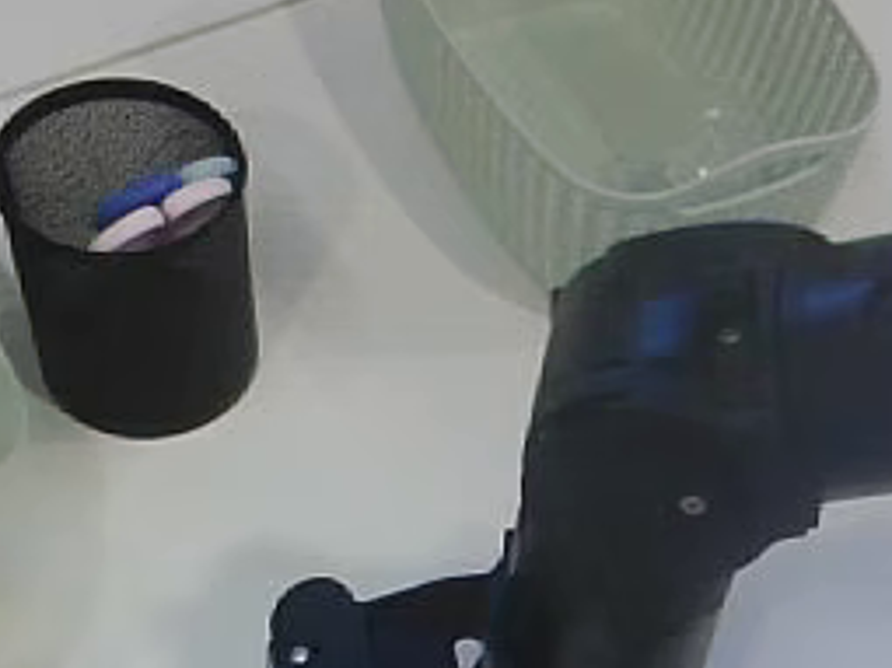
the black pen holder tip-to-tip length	128 mm
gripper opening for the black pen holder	80 mm
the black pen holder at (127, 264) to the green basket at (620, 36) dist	316 mm
